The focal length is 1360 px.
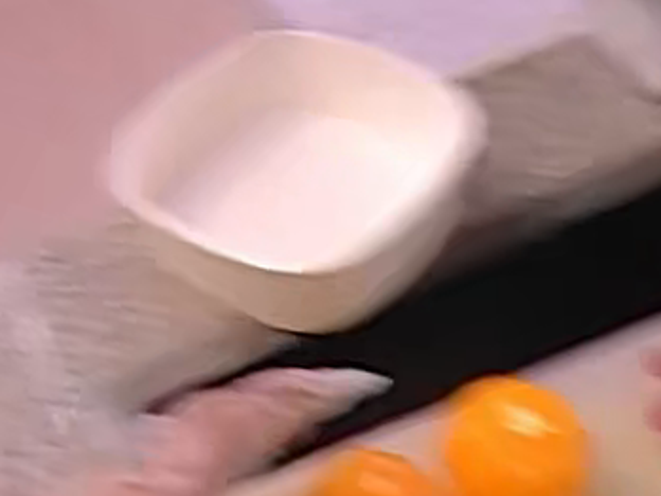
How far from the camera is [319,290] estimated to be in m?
0.684

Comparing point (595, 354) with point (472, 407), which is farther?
point (595, 354)

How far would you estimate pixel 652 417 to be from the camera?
0.648 m

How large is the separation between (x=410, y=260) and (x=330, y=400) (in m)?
0.175

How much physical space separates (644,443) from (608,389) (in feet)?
0.114

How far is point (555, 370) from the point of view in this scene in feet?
2.213

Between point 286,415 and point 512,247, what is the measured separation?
0.216 meters

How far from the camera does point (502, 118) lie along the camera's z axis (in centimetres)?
79.6

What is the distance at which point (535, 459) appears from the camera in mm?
582

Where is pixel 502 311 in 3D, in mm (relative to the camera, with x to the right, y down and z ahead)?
(92, 34, 734)

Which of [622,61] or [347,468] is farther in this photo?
[622,61]

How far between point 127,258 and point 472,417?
209 mm

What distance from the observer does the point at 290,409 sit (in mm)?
533

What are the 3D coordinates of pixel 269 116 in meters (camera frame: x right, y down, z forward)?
(-0.034, -0.074, 0.765)

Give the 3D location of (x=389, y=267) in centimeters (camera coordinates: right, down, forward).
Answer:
(3.0, 1.0, 70.7)

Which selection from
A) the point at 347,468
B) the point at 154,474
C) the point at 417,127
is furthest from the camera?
the point at 417,127

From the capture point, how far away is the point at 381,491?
1.851ft

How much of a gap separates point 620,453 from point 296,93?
0.879 feet

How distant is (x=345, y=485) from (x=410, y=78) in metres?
0.259

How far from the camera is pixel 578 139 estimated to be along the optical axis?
761 mm

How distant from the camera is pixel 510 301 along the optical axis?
729 millimetres

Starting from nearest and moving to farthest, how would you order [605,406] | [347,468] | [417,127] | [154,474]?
1. [154,474]
2. [347,468]
3. [605,406]
4. [417,127]
